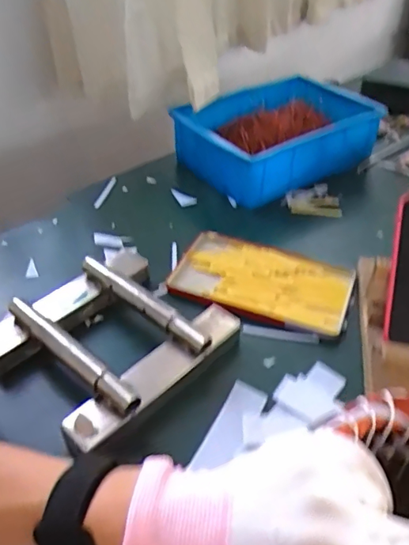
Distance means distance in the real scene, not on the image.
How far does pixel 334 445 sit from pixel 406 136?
743 mm

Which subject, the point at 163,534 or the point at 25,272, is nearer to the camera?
the point at 163,534

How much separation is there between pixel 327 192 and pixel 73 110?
563mm

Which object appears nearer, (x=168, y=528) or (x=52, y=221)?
(x=168, y=528)

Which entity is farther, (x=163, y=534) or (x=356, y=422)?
(x=356, y=422)

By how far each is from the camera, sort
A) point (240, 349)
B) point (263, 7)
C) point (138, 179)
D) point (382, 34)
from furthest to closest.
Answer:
1. point (382, 34)
2. point (263, 7)
3. point (138, 179)
4. point (240, 349)

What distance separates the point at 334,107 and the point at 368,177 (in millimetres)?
126

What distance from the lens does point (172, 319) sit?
49.1 centimetres

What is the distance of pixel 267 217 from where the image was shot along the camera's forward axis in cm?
71.6

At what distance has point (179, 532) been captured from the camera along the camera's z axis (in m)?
0.24

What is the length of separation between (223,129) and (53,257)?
33.2cm

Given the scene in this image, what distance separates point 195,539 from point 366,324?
34.1 cm

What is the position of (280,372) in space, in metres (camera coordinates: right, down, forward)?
(0.074, 0.097, 0.499)

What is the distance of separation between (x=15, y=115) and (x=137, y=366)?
2.616 feet

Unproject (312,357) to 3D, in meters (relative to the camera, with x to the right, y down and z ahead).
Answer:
(0.108, 0.085, 0.511)

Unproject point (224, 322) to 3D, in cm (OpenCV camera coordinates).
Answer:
(2.0, 5.1, 52.0)

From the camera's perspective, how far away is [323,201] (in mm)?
729

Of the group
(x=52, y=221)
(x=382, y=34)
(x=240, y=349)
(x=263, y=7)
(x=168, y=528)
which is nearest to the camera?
(x=168, y=528)

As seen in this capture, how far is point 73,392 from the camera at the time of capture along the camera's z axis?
19.86 inches

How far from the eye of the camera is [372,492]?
0.25 metres

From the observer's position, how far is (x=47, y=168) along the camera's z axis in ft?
3.52

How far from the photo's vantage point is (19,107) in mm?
1035

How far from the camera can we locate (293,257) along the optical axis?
62.4 cm
